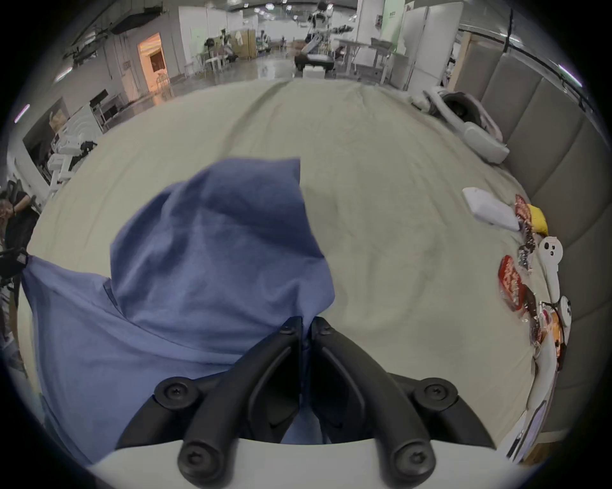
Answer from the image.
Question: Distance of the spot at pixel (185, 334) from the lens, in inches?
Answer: about 3.9in

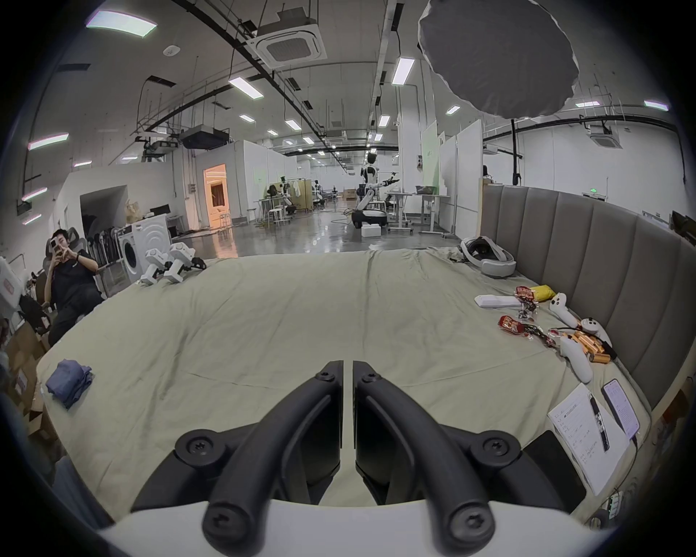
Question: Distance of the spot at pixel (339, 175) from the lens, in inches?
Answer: about 254.1in

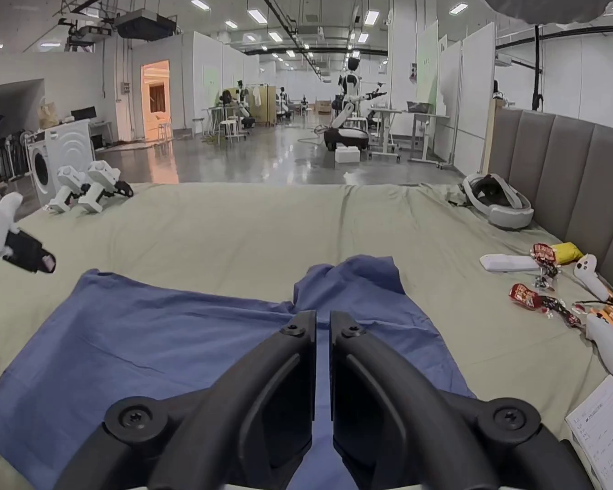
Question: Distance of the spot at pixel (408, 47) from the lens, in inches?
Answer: about 166.8in

